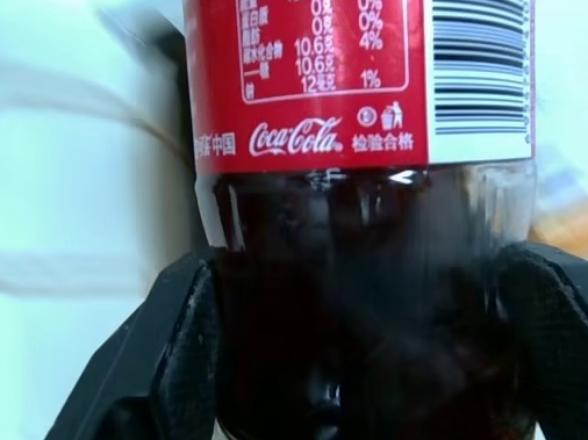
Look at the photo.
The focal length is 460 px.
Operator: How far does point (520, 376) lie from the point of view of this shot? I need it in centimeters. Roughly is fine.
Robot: 8 centimeters
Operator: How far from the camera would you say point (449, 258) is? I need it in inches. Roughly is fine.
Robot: 3 inches
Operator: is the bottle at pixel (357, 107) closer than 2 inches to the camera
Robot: no
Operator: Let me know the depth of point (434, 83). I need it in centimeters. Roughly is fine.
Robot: 6 centimeters
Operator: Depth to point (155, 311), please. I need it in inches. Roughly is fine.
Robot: 3 inches
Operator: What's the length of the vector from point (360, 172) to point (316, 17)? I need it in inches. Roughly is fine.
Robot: 1 inch
